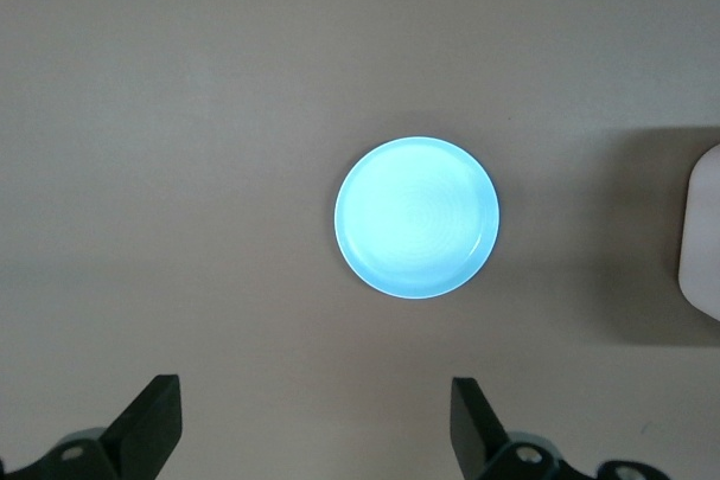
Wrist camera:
Report the depth value at the blue plate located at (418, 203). (in inches)
Answer:
20.8 in
Which way is the blue plate from the gripper, left or right?
Answer:
right
From the wrist camera's point of view, how high or low is the blue plate relative to the gripper's aim in inches?
Answer:
2.3 in up
